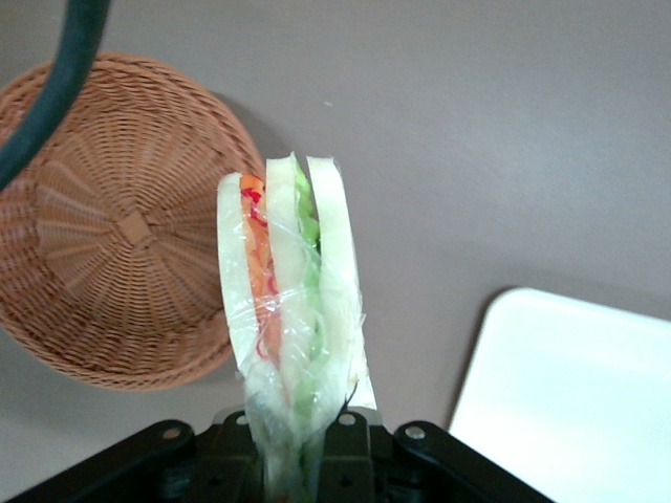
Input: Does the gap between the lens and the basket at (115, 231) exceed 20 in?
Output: no
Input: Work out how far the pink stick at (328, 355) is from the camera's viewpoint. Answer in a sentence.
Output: I can't answer that: there isn't a pink stick in the photo.
